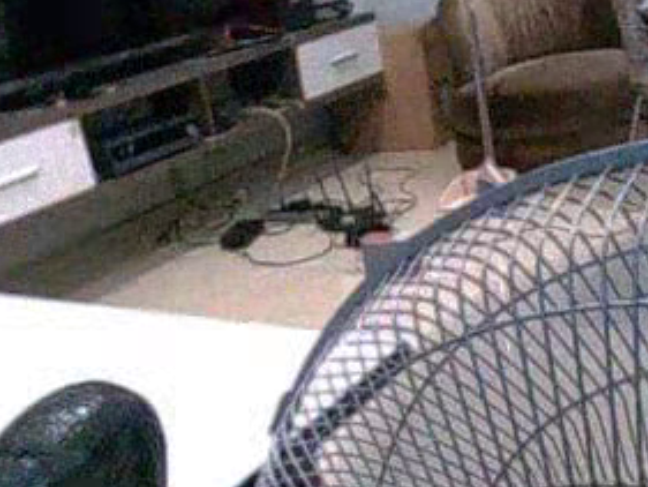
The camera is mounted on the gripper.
the depth at the surface at 464,347 in centimeters?
It's about 30.7 cm away.
What is the distance between the camera and the surface at 598,331 in centimeters?
28.2 cm from the camera.
Which is closest to the camera between the surface at 506,474 and the surface at 98,437?
That's the surface at 98,437.
distance from the surface at 506,474 to the surface at 98,437 in centimeters?
Best guess: 24.8 cm.
depth from camera for the surface at 520,425
Measure in centimeters.
I'd estimate 30.5 cm.
How far is the surface at 132,485 to the surface at 598,331 in centimeters?
They're about 21.8 cm apart.
The surface at 439,259 or the surface at 132,485, farther from camera?
The surface at 439,259 is farther.
Can you estimate how far the surface at 464,347 is from the surface at 520,425 in centimeters?
My estimate is 3.2 cm.
